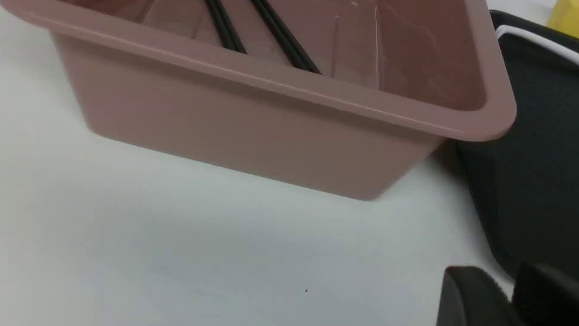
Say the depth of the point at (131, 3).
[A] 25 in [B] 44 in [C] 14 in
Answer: C
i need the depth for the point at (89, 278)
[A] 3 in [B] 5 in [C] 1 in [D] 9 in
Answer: D
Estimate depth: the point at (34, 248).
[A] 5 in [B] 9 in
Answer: B
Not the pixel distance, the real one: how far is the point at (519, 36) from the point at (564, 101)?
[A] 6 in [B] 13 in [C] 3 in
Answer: C
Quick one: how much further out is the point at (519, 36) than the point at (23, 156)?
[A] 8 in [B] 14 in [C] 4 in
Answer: A
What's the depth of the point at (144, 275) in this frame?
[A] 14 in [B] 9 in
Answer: B
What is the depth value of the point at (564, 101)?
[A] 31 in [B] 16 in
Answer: B
